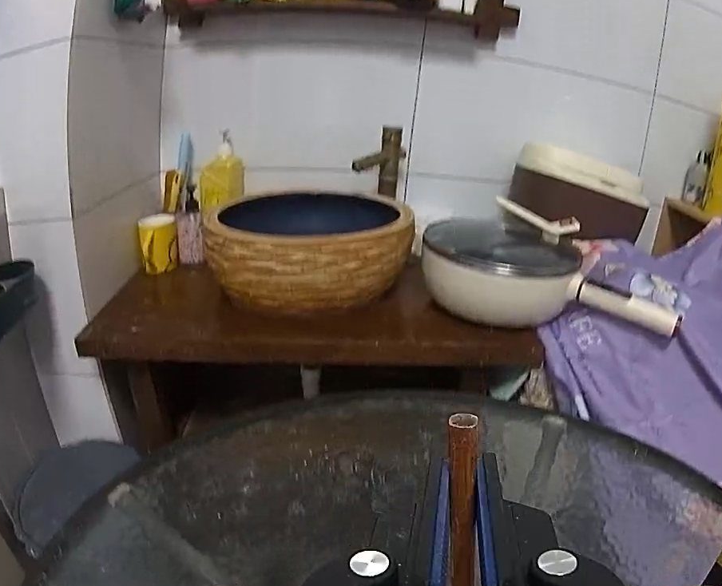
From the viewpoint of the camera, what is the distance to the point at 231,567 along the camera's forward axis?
0.37 meters

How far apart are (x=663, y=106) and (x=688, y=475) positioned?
0.99 meters

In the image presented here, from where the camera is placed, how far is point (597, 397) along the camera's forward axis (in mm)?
711

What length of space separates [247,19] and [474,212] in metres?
0.71

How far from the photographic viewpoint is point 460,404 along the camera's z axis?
1.985ft

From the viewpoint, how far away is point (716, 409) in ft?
2.02

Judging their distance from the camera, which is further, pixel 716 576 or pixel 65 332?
pixel 65 332

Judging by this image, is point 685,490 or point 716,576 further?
point 685,490

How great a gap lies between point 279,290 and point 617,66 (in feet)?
3.12

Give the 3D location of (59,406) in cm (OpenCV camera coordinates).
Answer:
(-64.0, 20.9, 86.1)

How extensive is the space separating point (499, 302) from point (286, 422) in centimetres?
38.2

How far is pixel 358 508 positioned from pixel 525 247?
0.55 metres

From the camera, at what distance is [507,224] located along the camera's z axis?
91.6 cm

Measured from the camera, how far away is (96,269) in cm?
82.1

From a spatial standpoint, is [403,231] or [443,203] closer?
[403,231]

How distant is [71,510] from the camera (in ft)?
2.26

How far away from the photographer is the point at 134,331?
762 millimetres

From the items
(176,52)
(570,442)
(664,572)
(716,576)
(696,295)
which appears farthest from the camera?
(176,52)

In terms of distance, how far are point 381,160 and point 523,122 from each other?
0.36 m

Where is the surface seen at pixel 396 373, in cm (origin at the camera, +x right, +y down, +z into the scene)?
(5.9, 13.5, 81.9)

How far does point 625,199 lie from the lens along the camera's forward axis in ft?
2.92

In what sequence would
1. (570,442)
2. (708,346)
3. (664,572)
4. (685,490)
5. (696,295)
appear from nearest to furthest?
(664,572) → (685,490) → (570,442) → (708,346) → (696,295)

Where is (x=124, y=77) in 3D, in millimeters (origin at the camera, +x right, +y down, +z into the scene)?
(-487, -426, 824)
